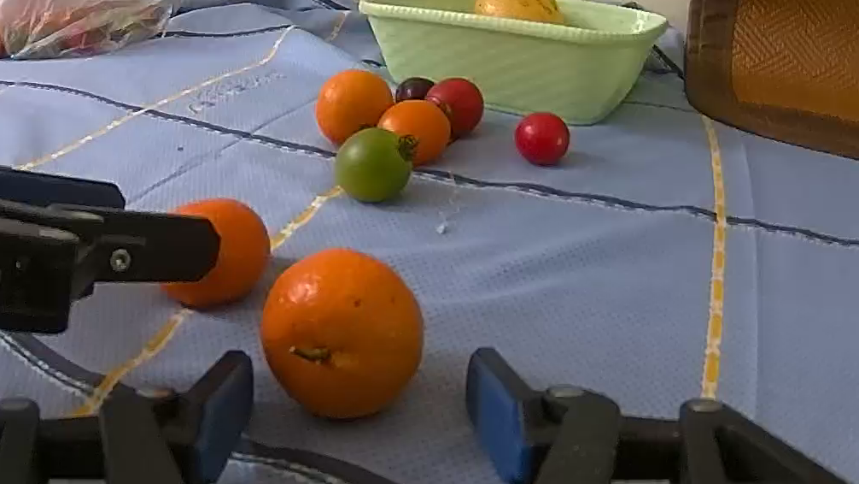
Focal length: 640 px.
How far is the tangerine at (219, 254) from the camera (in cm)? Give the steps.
Physical size ≈ 3.5 cm
Endpoints: (211, 308), (228, 197)
Size in pixels = √((228 - 211)² + (308 - 197)²) = 112 px
Distance = focal length · physical size / size in pixels = 640 · 3.5 / 112 = 20.0 cm
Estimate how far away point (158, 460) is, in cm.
7.5
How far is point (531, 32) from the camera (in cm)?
30.7
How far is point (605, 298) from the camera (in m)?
0.197
